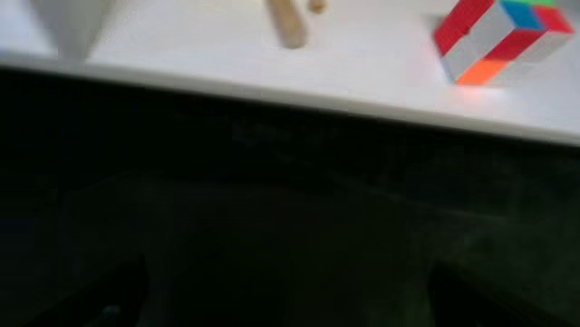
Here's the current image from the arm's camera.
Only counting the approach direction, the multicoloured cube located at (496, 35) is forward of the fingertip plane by 12 cm.
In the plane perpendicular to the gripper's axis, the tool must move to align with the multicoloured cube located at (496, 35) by 12 cm right and 6 cm up.
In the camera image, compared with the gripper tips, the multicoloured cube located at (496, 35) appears higher.
